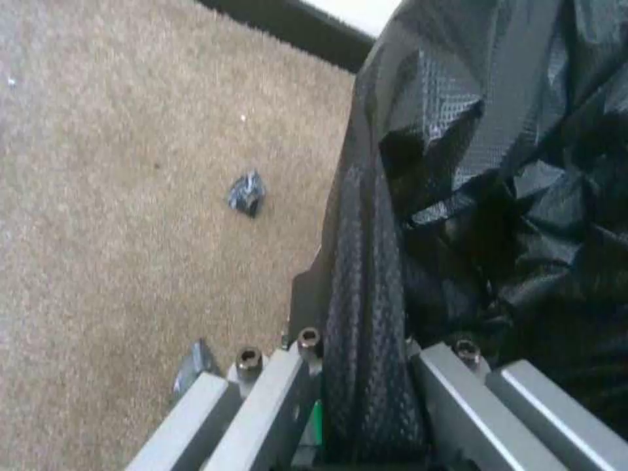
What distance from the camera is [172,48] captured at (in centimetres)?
39.1

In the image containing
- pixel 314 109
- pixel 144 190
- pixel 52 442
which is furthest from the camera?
pixel 314 109

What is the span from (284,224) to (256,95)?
0.450 feet

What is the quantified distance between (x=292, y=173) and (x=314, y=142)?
5.0cm

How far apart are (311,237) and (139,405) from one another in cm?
22.1

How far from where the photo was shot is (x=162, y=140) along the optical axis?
0.358m

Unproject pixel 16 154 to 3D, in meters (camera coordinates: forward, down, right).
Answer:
(0.303, -0.062, -0.284)

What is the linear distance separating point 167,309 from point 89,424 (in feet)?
0.305

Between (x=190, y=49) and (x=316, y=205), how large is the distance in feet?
0.711

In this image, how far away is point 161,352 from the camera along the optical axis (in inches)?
12.10

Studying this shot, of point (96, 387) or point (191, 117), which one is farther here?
point (191, 117)

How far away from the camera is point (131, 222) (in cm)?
32.3

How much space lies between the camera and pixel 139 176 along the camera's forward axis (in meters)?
0.337

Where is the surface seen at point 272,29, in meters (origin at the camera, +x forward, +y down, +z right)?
(0.440, -0.219, -0.057)

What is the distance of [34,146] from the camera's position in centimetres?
31.0

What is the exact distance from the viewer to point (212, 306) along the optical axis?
1.092 ft

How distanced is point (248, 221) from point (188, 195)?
6.9 centimetres

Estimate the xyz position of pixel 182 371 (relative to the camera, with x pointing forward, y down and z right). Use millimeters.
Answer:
(304, 93, -124)

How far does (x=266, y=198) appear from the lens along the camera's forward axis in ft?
1.267

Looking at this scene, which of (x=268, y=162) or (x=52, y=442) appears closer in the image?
(x=52, y=442)

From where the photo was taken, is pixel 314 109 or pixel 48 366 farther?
pixel 314 109

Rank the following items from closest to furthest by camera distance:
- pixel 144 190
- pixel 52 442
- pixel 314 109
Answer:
1. pixel 52 442
2. pixel 144 190
3. pixel 314 109

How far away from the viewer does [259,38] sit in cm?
43.9
